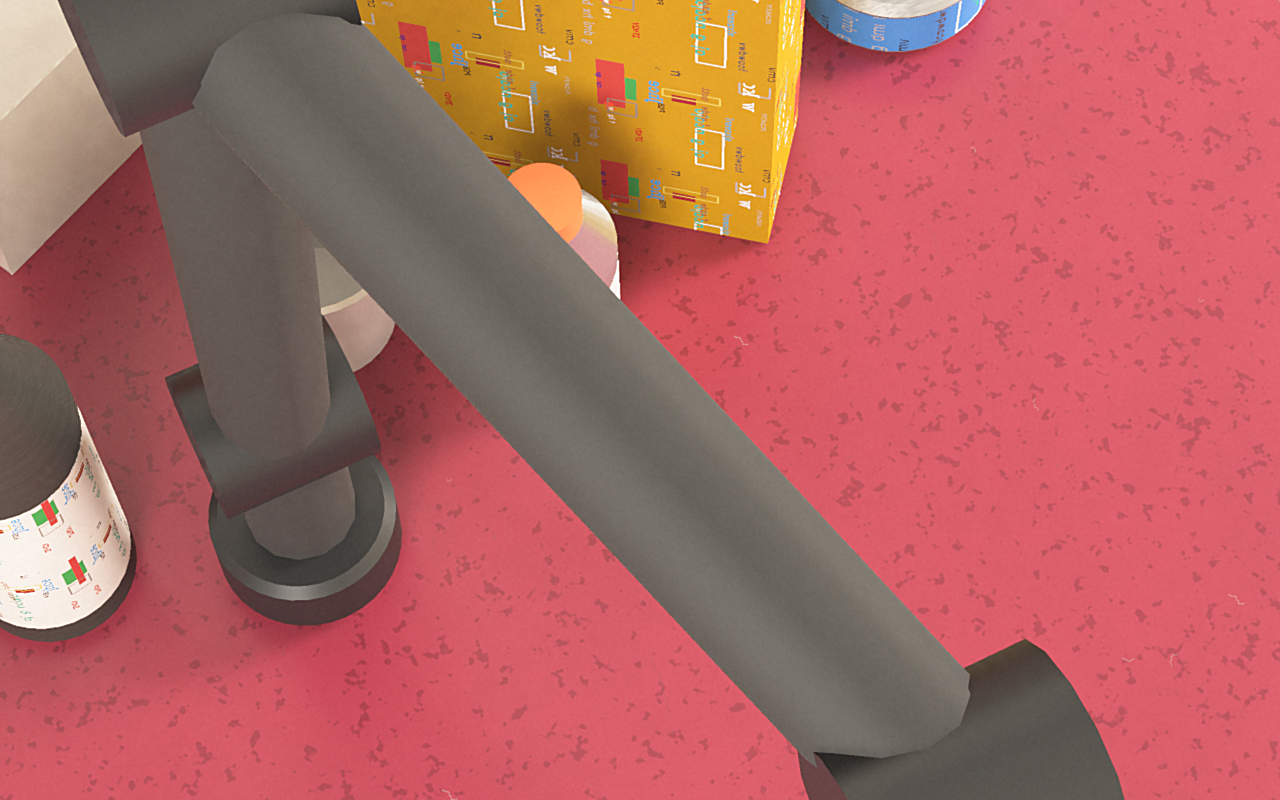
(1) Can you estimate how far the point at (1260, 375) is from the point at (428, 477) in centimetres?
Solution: 33.3 cm.
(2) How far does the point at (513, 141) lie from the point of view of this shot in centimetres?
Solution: 121.5 cm.
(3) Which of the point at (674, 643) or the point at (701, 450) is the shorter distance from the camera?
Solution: The point at (701, 450).
